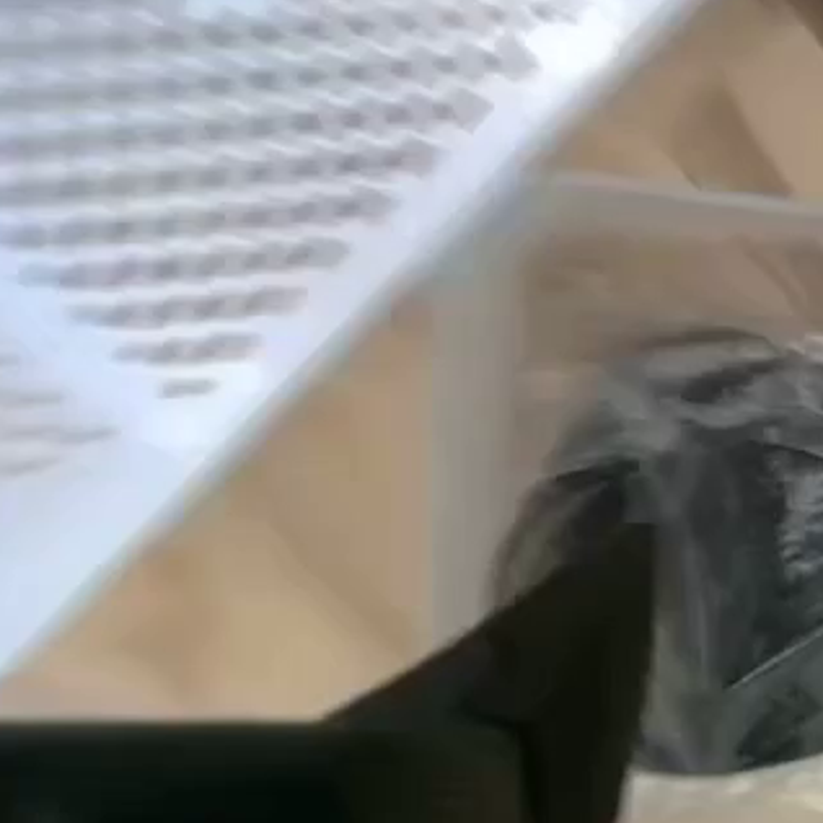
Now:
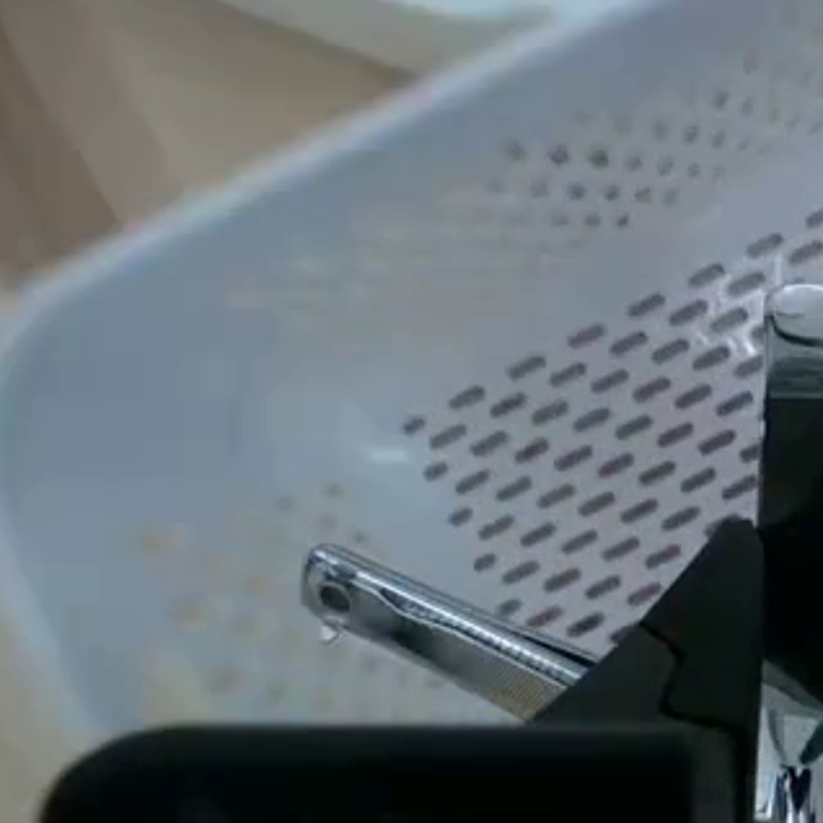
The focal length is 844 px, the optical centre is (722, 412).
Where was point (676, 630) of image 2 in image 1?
on the gripper
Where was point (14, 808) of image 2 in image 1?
out of view
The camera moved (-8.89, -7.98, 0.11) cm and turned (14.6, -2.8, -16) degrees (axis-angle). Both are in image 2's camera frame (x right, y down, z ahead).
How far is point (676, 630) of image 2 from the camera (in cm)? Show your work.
Same point in image 1: it moves with the camera, so can't triangulate
Depth by eye ≈ 7.4 cm
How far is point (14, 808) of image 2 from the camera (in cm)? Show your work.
Same point in image 1: out of view, so can't triangulate
Depth by eye ≈ 18.3 cm
